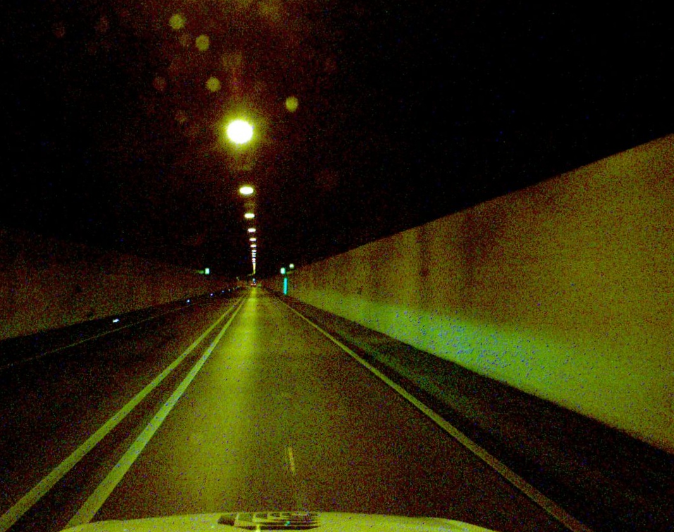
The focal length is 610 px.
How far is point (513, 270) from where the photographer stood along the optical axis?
28.3 feet

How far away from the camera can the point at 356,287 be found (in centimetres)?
2186

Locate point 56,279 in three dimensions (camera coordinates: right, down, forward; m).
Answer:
(-8.49, 0.40, 17.51)

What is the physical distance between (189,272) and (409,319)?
141ft

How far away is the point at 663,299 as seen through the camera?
5.56 metres

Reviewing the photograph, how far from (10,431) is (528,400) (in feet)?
18.8

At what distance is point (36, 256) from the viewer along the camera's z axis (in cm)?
1593

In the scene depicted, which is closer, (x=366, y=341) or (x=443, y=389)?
(x=443, y=389)

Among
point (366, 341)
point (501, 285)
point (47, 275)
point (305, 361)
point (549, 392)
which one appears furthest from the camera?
point (47, 275)

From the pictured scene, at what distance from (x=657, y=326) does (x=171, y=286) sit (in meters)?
40.0

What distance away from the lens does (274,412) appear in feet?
23.2

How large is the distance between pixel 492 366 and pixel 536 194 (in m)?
2.67

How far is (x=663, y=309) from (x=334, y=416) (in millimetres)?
3359

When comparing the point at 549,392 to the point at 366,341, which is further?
the point at 366,341

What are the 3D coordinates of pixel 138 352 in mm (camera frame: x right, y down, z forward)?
(-4431, 1897, 13046)

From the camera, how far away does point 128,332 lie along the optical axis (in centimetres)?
1838

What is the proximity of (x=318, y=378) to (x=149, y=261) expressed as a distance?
26109 millimetres

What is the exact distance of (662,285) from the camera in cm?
556

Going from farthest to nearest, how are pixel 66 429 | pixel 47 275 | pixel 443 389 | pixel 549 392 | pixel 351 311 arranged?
pixel 351 311
pixel 47 275
pixel 443 389
pixel 549 392
pixel 66 429

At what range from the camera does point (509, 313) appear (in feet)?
28.6

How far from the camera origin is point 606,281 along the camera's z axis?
252 inches

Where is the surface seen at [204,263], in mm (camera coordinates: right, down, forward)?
(-15612, -320, 69563)
